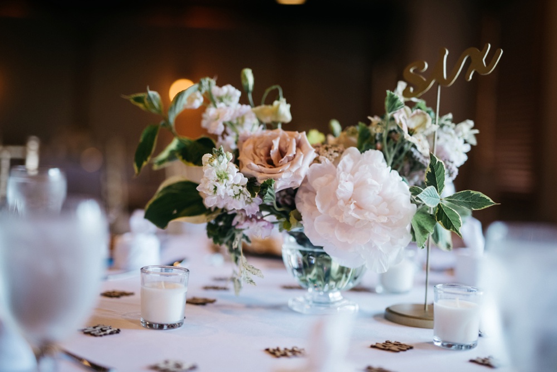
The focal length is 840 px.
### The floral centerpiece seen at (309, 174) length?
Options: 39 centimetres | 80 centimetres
39 centimetres

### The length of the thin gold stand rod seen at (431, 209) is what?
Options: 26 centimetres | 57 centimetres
26 centimetres

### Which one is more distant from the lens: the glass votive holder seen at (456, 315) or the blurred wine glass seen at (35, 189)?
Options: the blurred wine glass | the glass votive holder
the blurred wine glass

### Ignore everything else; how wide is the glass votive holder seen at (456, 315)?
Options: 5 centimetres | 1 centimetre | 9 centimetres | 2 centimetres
5 centimetres

